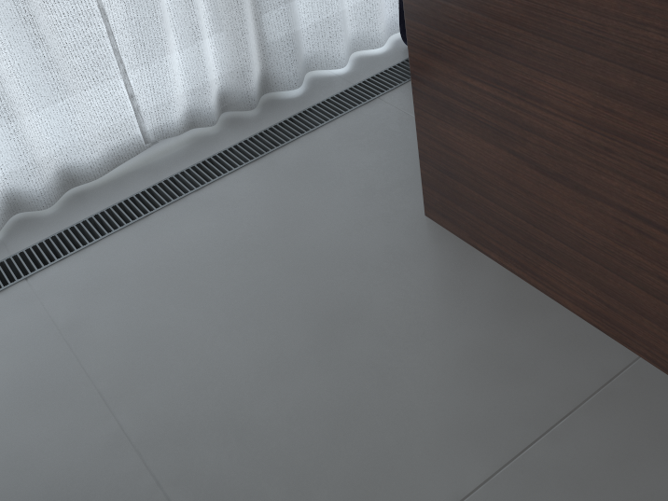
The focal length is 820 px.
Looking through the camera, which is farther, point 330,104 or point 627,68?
point 330,104

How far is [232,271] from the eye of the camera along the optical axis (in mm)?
1837

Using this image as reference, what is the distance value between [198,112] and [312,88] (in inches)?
14.2

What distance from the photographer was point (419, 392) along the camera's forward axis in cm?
151

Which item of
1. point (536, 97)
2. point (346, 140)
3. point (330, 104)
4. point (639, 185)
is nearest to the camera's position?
point (639, 185)

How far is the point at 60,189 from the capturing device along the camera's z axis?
2126mm

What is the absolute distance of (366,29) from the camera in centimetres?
247

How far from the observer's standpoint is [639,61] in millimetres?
1160

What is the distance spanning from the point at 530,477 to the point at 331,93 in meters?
1.33

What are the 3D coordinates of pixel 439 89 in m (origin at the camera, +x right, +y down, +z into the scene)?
(0.21, -0.31, 1.59)

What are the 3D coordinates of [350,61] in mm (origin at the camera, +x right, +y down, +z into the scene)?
(51, -583, 2502)

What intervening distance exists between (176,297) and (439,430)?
2.17 ft

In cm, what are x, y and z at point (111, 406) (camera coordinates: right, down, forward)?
(-42, 29, 159)

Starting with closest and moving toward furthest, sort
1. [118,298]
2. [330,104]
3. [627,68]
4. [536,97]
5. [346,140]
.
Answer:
[627,68], [536,97], [118,298], [346,140], [330,104]

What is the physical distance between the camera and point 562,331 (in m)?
1.57

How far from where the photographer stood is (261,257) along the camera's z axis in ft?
6.09

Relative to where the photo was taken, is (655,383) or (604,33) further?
(655,383)

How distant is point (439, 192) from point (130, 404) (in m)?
0.77

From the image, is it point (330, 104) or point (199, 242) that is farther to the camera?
point (330, 104)

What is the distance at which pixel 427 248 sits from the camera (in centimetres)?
180

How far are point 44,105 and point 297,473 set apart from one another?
3.71 feet

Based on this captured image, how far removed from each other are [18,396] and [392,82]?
1.32m

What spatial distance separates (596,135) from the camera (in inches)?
51.5
